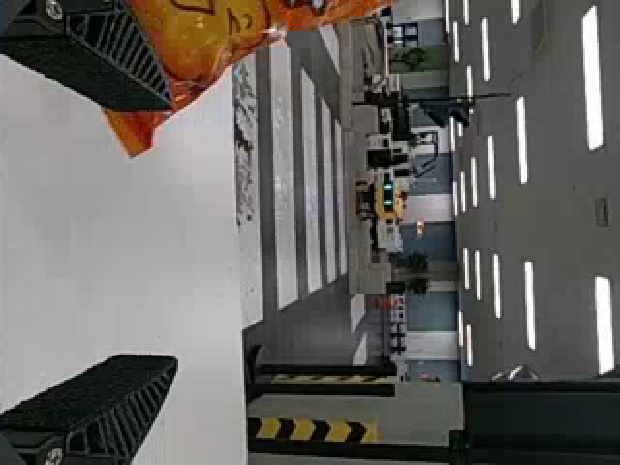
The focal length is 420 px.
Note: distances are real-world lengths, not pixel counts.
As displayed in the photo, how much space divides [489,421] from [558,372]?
4255mm

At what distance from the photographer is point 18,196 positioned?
0.292 m

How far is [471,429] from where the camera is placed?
1.380 metres

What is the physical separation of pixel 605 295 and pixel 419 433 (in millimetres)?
2439

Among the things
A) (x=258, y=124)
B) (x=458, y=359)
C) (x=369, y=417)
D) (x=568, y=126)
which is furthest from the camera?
(x=458, y=359)

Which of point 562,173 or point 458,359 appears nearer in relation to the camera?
point 562,173

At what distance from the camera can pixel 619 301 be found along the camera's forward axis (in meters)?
3.315

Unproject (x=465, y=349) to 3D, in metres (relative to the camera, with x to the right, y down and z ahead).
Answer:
(3.595, 2.699, 9.495)

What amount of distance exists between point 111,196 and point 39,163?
0.245 ft

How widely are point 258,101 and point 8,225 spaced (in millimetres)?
2780

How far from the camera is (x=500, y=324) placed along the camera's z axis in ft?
24.875

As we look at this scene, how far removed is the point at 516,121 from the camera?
6.529m

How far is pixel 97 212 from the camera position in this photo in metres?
0.364

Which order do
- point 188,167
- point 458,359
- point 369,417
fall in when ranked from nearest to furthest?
point 188,167, point 369,417, point 458,359

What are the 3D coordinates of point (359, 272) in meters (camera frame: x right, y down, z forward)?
(0.806, 0.640, 6.777)

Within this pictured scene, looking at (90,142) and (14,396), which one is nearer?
(14,396)

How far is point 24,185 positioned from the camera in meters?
0.296

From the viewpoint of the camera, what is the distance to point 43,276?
308 mm

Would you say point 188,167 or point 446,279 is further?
point 446,279

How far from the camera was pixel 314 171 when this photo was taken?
4503mm

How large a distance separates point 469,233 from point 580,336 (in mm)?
5092

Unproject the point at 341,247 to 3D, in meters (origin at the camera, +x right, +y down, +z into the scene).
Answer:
(0.461, 0.205, 5.960)

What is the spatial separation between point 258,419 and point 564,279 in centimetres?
384.1
